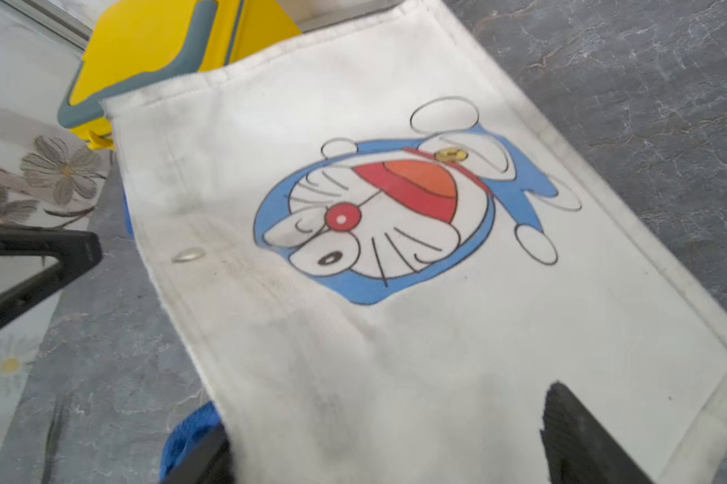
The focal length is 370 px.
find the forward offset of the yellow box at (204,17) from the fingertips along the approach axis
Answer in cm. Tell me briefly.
Something like 29.1 cm.
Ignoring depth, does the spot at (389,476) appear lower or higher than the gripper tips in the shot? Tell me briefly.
In the shot, the spot at (389,476) appears lower than the gripper tips.
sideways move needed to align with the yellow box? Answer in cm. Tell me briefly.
17.3 cm left, more or less.
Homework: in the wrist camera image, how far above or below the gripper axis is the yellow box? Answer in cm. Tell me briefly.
Roughly 7.6 cm up.
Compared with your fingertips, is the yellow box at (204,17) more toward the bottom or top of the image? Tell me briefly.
The yellow box at (204,17) is nearer the top of the image than the fingertips.
